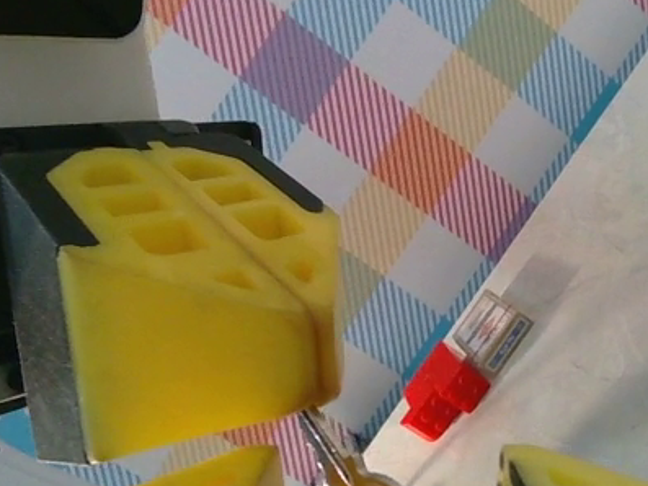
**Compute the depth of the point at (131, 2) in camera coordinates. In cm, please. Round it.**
14

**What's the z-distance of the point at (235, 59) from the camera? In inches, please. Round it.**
27

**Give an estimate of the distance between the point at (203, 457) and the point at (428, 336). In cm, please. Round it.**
29

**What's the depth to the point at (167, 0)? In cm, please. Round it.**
68

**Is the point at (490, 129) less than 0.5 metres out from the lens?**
No

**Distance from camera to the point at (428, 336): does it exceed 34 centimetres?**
Yes

